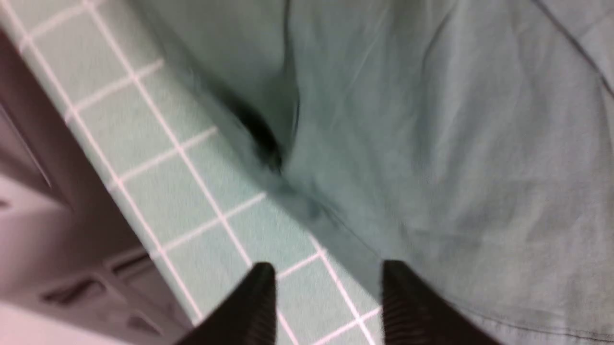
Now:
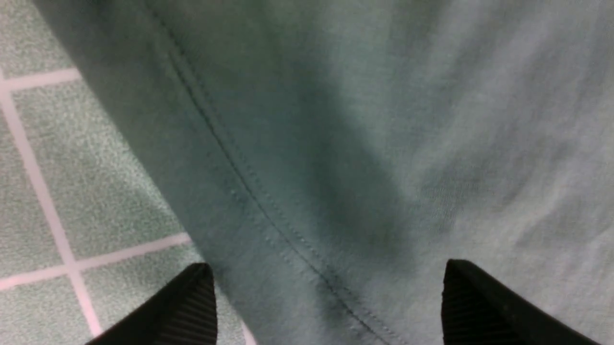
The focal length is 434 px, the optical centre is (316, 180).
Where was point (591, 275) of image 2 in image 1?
[587, 245]
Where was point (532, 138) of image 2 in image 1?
[506, 184]
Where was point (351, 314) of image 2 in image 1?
hidden
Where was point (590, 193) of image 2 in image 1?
[559, 200]
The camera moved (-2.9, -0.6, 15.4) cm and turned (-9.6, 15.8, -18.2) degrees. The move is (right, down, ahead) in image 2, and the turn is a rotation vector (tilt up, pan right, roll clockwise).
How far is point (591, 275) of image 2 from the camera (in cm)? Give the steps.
Match in image 1: (587, 245)
Lens distortion: small
Corrected for the turn = (587, 245) rotated by (9.6, -15.8, 18.2) degrees = (422, 223)
Parallax in x = 422 - 591 = -169 px
Pixels from centre = 422 - 316 = 106 px
Depth = (focal length × move right - pixels from centre × move ahead) / parallax = (434 × (-2.9) - 106 × 15.4) / (-169) = (-1258.6 - 1632.4) / (-169) = -2891 / (-169) = 17.1 cm
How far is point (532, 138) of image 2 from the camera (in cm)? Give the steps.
Match in image 1: (506, 184)
Lens distortion: small
Corrected for the turn = (506, 184) rotated by (9.6, -15.8, 18.2) degrees = (379, 151)
Parallax in x = 379 - 532 = -153 px
Pixels from centre = 379 - 316 = 63 px
Depth = (focal length × move right - pixels from centre × move ahead) / parallax = (434 × (-2.9) - 63 × 15.4) / (-153) = (-1258.6 - 970.2) / (-153) = -2228.8 / (-153) = 14.6 cm
